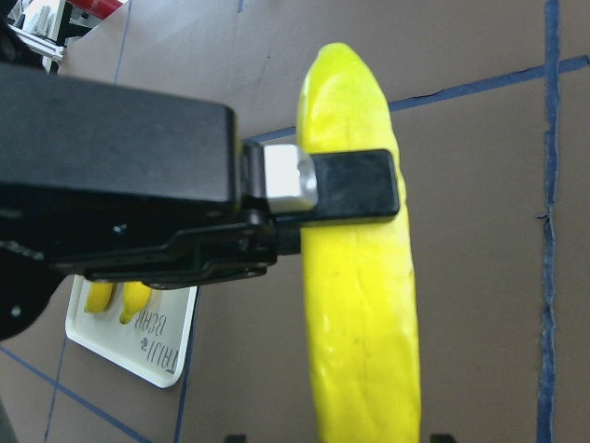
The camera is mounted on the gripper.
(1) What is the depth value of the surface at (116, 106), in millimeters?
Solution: 96
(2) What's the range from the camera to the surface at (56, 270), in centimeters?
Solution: 14.0
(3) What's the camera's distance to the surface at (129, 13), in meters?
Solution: 0.919
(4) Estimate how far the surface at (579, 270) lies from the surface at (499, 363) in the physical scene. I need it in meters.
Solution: 0.082
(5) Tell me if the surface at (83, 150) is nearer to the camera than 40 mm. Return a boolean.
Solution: False
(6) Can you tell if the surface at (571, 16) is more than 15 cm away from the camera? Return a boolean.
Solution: True
